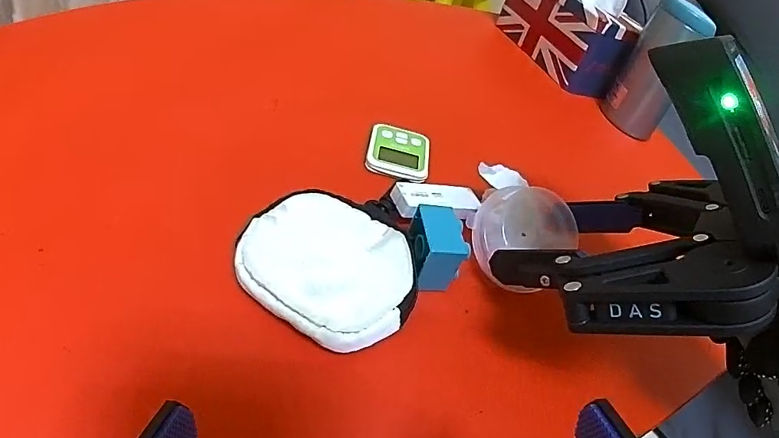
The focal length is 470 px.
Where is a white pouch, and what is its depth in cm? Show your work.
Position in the image: (328, 263)
Edges: (260, 213), (407, 314)
Apparent size = sqrt((407 - 260)^2 + (314 - 213)^2) = 178 px
Physical size: about 8.6 cm
Depth = focal length * physical size / apparent size = 470 * 8.6 / 178 = 22.7 cm
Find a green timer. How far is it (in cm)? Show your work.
Position in the image: (396, 152)
Edges: (368, 146), (428, 160)
Apparent size = sqrt((428 - 368)^2 + (160 - 146)^2) = 62 px
Physical size: about 4.0 cm
Depth = focal length * physical size / apparent size = 470 * 4.0 / 62 = 30.3 cm
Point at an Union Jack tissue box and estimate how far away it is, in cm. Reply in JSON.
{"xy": [583, 45], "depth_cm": 41.7}
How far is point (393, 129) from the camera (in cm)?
31.1
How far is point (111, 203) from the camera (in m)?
0.223
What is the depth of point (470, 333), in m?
0.231
